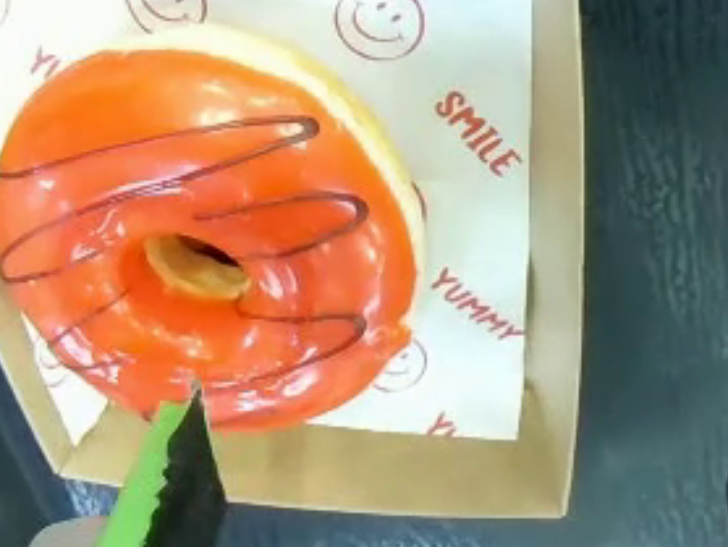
Q1. Depth-wise, which is further back, the red donut seen at (197, 257) or the spot at pixel (637, 412)? Tell me briefly.
A1. The spot at pixel (637, 412) is farther.

Q2. Depth-wise, which is further back, the spot at pixel (142, 234) or the spot at pixel (687, 380)? Tell me briefly.
A2. The spot at pixel (687, 380) is farther.

Q3. What's the distance to the spot at pixel (208, 323) from the camera position? Report lengths in centimetres. Tell me briefly.
A3. 19cm from the camera.

Q4. How far would I have to move to get from the spot at pixel (687, 380) to the red donut seen at (197, 257) in a straight line? Report lengths in centimetres. Tell me briefly.
A4. roughly 12cm

Q5. camera to the spot at pixel (582, 103) distance pls
Report lengths in centimetres. Tell me briefly.
A5. It's about 19cm away.

Q6. I need the actual distance from the spot at pixel (637, 412) to the spot at pixel (582, 103), not the on-screen one. Report lengths in centimetres. Tell me briefly.
A6. My estimate is 9cm.

Q7. Depth of the spot at pixel (682, 281) from the viewer? Report lengths in centimetres. Tell me briefly.
A7. Its depth is about 21cm.

Q8. Estimate the distance between the camera and the spot at pixel (370, 82). Report lengths in centimetres. Tell me briefly.
A8. About 18cm.

